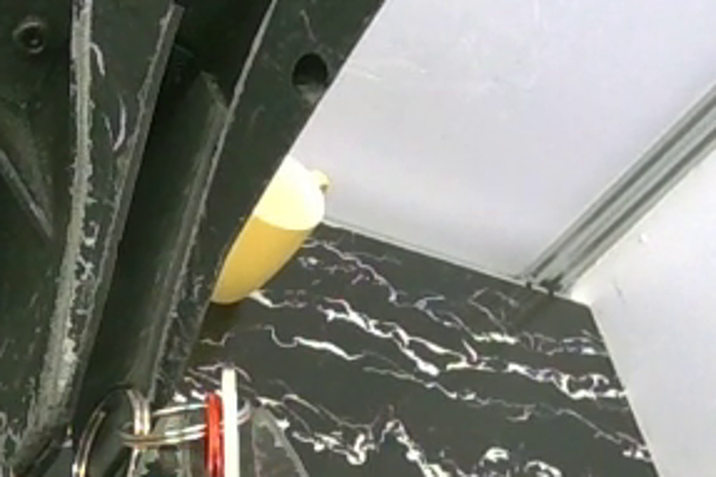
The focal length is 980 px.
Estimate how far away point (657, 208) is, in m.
0.944
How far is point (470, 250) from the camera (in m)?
1.018
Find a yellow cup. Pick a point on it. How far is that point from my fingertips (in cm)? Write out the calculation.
Where the fingertips would meet: pixel (222, 428), depth ≈ 14.9 cm
Yellow cup: pixel (288, 213), depth ≈ 68.3 cm
Forward = object depth - fingertip depth = 68.3 - 14.9 = 53.4 cm
Right of the fingertips ≈ 3.9 cm
Down from the fingertips ≈ -8.0 cm
Straight-line distance = sqrt(forward^2 + right^2 + down^2) = sqrt(53.4^2 + 3.9^2 + (-8.0)^2) = 54.1 cm
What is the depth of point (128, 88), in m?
0.157
